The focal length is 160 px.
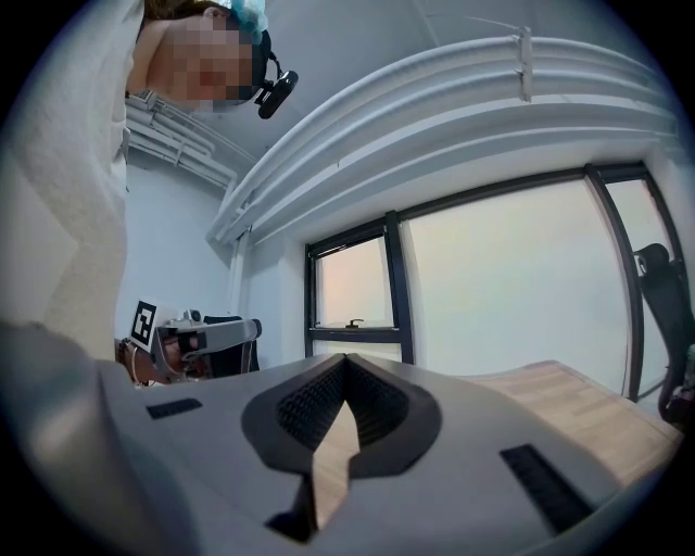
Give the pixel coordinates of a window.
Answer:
(510, 294)

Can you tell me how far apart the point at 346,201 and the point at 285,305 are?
3.235ft

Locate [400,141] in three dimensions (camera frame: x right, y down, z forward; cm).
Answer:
(32.9, -80.6, 82.9)

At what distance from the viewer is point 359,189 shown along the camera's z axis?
1.090 metres

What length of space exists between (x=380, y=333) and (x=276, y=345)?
886 millimetres

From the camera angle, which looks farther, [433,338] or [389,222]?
[389,222]

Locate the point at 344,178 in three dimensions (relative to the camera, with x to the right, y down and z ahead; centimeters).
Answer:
(-1.7, -70.2, 113.2)

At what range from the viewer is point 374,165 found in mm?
1020

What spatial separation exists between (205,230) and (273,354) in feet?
5.816

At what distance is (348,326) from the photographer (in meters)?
1.320

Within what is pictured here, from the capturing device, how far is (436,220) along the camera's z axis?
1073 mm

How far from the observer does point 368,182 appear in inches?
41.62

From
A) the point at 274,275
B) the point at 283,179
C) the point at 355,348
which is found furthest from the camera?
the point at 274,275

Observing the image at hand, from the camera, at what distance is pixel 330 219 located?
1.269 meters

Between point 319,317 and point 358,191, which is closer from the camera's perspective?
point 358,191

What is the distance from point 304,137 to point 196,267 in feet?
6.192

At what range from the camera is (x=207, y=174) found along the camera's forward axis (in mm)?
1487

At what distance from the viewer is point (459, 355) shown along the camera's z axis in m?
0.833
